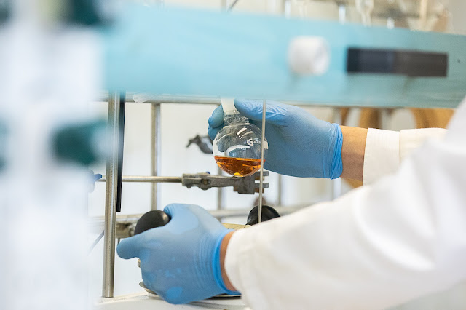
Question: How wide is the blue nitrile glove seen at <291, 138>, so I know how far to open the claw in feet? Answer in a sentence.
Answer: The blue nitrile glove seen at <291, 138> has a width of 0.4 ft.

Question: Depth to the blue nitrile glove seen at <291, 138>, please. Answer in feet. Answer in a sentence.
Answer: The depth of the blue nitrile glove seen at <291, 138> is 4.2 ft.

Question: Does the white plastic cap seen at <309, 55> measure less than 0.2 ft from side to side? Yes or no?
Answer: yes

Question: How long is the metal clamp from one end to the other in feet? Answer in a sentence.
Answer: The object referred to as the metal clamp is roughly 0.5 ft long.

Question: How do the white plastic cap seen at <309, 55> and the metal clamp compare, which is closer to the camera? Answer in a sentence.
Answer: In the comparison between the white plastic cap seen at <309, 55> and the metal clamp, the closer to the camera is the white plastic cap.

